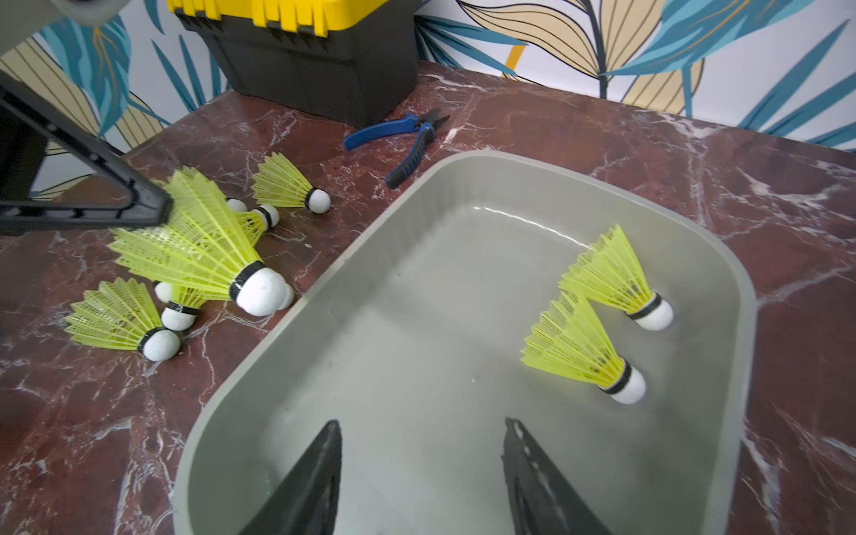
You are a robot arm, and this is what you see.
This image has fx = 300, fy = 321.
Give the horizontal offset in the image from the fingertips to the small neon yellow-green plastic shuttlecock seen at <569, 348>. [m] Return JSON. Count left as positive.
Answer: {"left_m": -0.098}
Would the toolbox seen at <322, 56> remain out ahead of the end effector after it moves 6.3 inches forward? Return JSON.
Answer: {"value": true}
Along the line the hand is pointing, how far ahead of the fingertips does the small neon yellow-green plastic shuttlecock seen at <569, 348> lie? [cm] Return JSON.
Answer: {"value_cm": 9.5}
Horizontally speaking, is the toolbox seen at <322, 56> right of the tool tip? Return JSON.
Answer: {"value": false}
